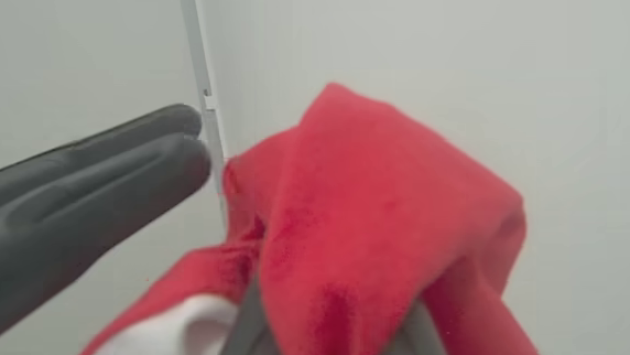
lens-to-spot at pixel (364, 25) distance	72 centimetres
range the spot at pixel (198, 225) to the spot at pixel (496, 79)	54 centimetres
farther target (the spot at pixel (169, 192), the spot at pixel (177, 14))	the spot at pixel (177, 14)
